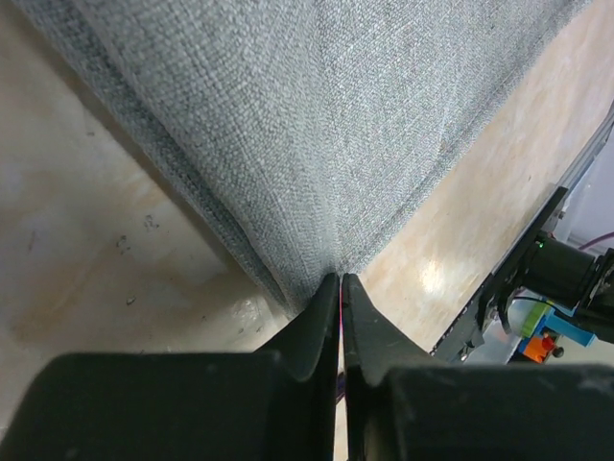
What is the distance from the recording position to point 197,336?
4.72 inches

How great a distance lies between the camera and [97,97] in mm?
74

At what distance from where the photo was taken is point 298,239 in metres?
0.122

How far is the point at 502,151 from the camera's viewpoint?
0.251 meters

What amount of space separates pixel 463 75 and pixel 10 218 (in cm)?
15.5

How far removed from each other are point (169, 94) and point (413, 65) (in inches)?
3.47

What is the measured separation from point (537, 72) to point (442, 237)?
0.116m

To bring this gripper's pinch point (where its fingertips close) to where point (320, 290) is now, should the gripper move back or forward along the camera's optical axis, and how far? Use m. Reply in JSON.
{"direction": "back", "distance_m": 0.024}

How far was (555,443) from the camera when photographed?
0.028 metres

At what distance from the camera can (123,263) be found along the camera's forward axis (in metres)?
0.092

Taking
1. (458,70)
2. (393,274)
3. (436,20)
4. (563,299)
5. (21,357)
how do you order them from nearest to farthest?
(21,357)
(436,20)
(458,70)
(393,274)
(563,299)

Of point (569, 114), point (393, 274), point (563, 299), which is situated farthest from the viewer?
point (563, 299)

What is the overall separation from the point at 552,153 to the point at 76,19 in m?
0.395

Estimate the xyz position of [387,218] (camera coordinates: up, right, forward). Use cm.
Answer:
(0.5, 3.2, 16.1)

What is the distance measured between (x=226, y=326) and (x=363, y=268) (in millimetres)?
60

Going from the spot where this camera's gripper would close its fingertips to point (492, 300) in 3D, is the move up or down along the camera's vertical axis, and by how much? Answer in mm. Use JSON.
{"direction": "down", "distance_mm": 49}

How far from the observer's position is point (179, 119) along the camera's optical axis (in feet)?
0.270

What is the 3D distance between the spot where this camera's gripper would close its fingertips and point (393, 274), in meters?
0.066

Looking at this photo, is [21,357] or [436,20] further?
[436,20]

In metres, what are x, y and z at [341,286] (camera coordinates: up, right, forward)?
(-0.018, 0.011, 0.133)

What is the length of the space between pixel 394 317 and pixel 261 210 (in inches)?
6.08

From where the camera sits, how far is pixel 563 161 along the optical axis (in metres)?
0.423

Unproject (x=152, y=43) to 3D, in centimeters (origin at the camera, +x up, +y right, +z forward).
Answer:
(3.2, -2.6, 7.3)

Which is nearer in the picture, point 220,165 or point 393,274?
point 220,165

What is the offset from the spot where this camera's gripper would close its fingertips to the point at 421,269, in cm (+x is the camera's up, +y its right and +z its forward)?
(-0.3, 5.4, 8.6)

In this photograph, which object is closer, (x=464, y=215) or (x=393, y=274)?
(x=393, y=274)

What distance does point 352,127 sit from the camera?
4.94 inches
